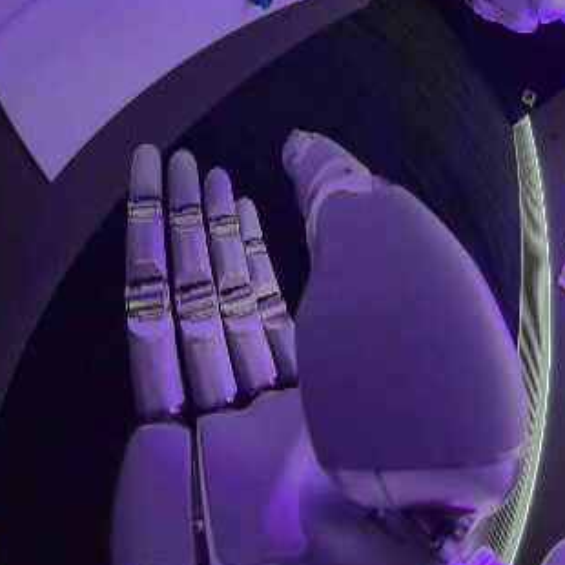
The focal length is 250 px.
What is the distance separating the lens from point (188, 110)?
278 millimetres

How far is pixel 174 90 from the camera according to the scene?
224 mm

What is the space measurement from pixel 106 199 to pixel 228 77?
209 millimetres

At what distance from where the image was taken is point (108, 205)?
25.3 centimetres

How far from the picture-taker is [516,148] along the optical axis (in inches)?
56.39

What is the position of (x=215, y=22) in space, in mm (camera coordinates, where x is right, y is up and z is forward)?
(-74, 198, 185)

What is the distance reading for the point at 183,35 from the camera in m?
0.166

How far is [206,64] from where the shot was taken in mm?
238

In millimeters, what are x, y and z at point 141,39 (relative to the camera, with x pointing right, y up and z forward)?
(-112, 138, 133)

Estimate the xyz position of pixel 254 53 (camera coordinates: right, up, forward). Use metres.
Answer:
(-0.052, 0.270, 0.306)

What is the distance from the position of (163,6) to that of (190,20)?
0.040 meters

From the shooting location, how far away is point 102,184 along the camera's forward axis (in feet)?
0.721

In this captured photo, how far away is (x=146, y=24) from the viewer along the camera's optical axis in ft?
0.414

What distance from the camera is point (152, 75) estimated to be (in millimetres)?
172
